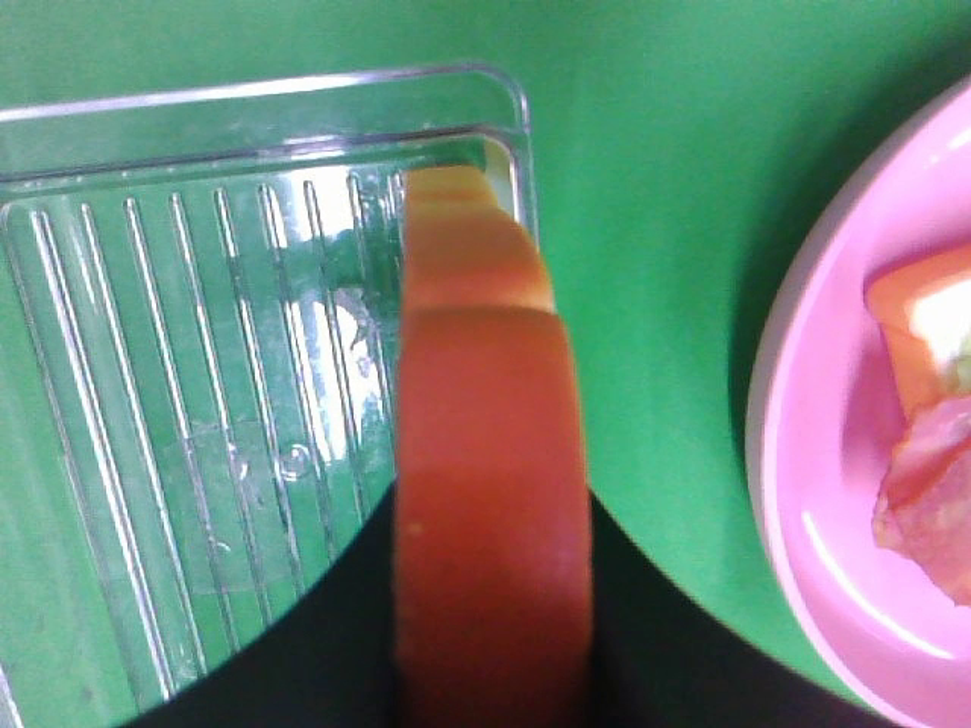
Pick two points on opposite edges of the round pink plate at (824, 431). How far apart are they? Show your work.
Real size ≈ 14.0 cm
Edges: (858, 170), (858, 693)
Size in pixels = 693 − 170 = 523 px
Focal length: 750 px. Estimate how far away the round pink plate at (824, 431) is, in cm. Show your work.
Depth = focal length × real size / size in pixels = 750 × 14.0 / 523 = 20.1 cm
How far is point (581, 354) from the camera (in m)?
0.211
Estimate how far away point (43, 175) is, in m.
0.183
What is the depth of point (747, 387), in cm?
21.8
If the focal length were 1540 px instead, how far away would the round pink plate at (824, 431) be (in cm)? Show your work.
Depth = focal length × real size / size in pixels = 1540 × 14.0 / 523 = 41.2 cm
